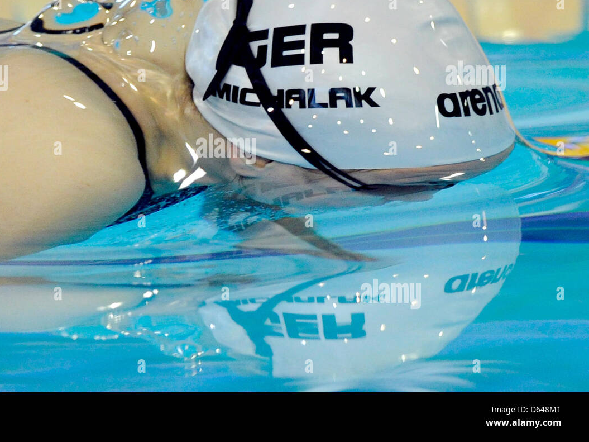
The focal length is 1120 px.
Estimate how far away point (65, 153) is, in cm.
72.4
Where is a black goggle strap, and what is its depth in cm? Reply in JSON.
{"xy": [262, 90], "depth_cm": 76.3}
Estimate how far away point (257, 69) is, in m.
0.764
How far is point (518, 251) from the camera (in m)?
0.773
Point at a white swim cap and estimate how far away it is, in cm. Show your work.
Position in the image: (343, 65)
Edge pixels: (197, 24), (506, 114)
Size in the image = √((506 − 197)² + (114 − 24)²) = 322 px
Real size ≈ 21.5 cm
Distance from the camera = focal length × real size / size in the image = 1120 × 21.5 / 322 = 74.8 cm
